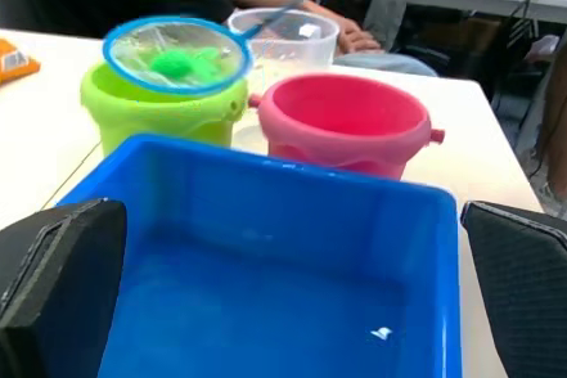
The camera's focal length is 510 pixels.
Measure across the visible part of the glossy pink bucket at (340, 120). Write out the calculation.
Actual size: about 12.4 cm
Edges: (252, 104), (441, 140)
Size in pixels = sqrt((441 - 252)^2 + (140 - 104)^2) = 192 px
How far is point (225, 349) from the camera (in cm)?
25.5
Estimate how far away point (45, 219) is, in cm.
7.5
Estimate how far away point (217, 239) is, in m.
0.32
